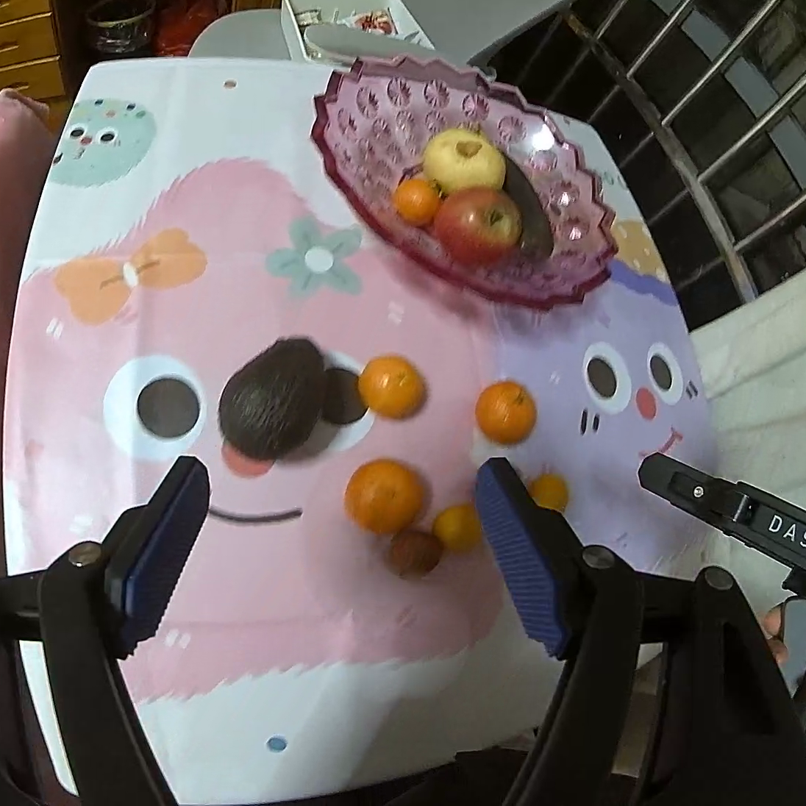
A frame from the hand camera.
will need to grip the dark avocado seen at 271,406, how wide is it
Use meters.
I'd put it at 0.071m.
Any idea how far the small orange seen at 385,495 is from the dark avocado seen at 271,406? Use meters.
Approximately 0.083m.
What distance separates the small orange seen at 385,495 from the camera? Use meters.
About 0.248m from the camera.
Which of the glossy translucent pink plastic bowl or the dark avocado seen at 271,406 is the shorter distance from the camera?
I'd say the dark avocado.
